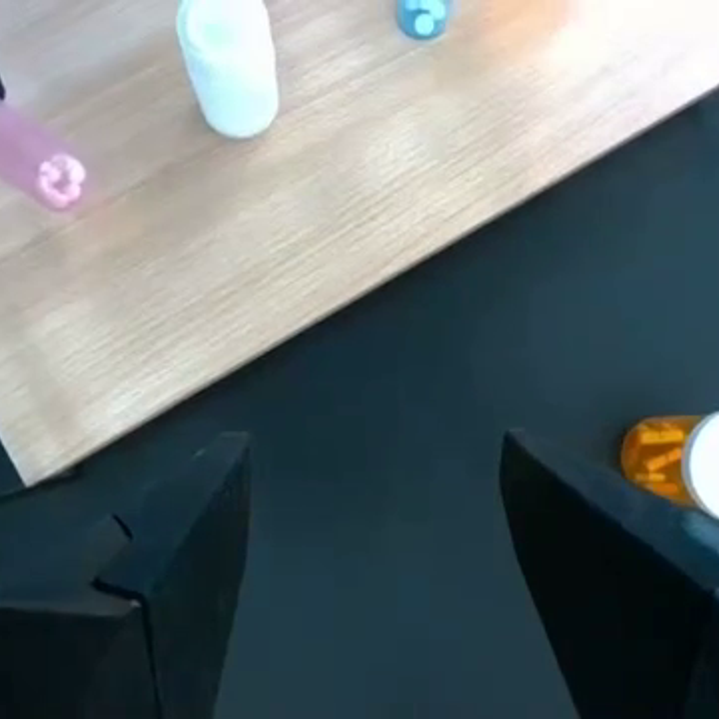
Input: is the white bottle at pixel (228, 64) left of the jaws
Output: yes
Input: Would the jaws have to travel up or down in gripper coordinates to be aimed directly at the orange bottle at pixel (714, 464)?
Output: Move the gripper down.
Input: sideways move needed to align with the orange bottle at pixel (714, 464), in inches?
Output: 5.5 in to the right or so.
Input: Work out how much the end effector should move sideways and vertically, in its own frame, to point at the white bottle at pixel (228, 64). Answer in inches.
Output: Move 1.8 in to the left and 2.9 in up.
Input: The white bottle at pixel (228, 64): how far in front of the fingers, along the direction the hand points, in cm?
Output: 14.8 cm.
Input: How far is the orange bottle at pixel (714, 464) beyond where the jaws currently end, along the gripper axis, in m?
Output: About 0.125 m, forward only.
